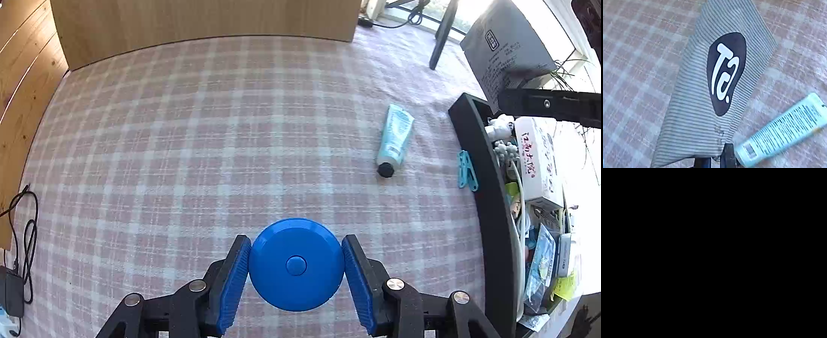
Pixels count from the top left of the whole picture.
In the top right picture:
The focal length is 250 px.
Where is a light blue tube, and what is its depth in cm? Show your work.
Location: (783, 131)
Opposite edges: (773, 119), (790, 147)
Size in pixels = √((790 - 773)² + (147 - 119)²) = 33 px
Physical size ≈ 3.3 cm
Depth = focal length · physical size / size in pixels = 250 · 3.3 / 33 = 25.0 cm
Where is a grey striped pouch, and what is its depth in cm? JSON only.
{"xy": [720, 74], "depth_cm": 11.9}
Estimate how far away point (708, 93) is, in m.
0.115
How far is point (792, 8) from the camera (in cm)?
29.9
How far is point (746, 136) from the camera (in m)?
0.261
